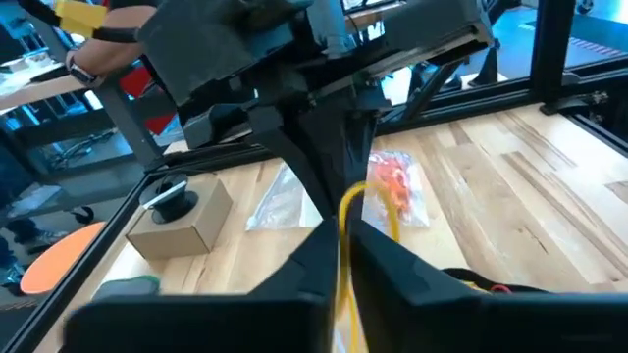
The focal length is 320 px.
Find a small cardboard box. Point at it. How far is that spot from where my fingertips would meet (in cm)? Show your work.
Where the fingertips would meet: at (345, 234), depth ≈ 11.0 cm
Small cardboard box: at (183, 236), depth ≈ 41.3 cm
Forward = object depth - fingertip depth = 41.3 - 11.0 = 30.3 cm
Right of the fingertips ≈ -18.2 cm
Down from the fingertips ≈ 5.6 cm
Distance = √(forward² + right² + down²) = √(30.3² + (-18.2)² + 5.6²) = 35.8 cm
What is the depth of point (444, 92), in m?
0.605
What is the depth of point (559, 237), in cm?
31.5
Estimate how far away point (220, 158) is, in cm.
62.5
